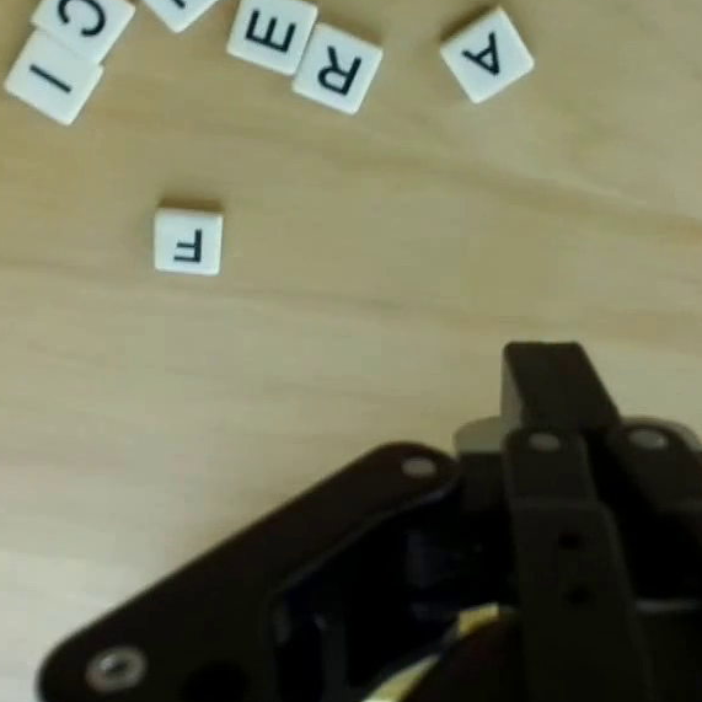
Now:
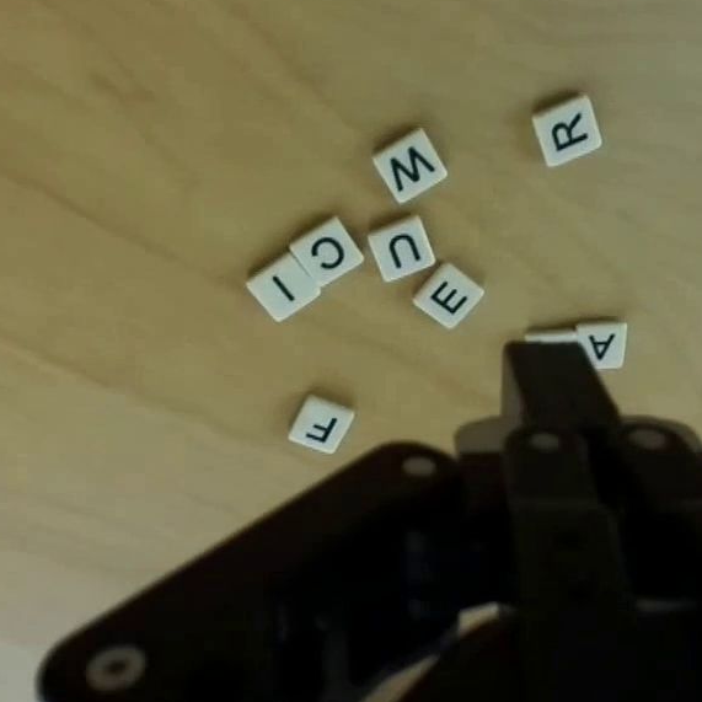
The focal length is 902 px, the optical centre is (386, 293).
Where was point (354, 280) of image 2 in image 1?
[136, 42]
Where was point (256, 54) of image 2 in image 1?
out of view
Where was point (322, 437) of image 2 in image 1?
[194, 256]
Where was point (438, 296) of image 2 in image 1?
[255, 34]
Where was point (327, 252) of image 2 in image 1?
[81, 13]
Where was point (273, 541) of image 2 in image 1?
on the gripper
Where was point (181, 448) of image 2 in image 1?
[41, 307]
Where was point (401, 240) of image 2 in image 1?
out of view
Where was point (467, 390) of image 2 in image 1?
[353, 151]
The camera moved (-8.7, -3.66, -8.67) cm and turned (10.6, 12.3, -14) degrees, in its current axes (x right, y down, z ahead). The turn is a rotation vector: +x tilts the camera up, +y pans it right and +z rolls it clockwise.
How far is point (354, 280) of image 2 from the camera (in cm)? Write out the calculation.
Same point in image 1: (136, 42)
Lens distortion: small
Corrected for the turn = (136, 42) rotated by (-10.6, -12.3, 14) degrees = (-19, 123)
Shift in x = -19 - 354 = -373 px
Pixels from centre = -19 - 386 = -405 px
Depth = (focal length × move right - pixels from centre × move ahead) / shift = (902 × (-8.7) - (-405) × (-8.67)) / (-373) = (-7847.4 - 3511.35) / (-373) = -11358.75 / (-373) = 30.5 cm
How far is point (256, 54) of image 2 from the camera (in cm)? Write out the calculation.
Same point in image 1: out of view, so can't triangulate
Depth by eye ≈ 27.4 cm
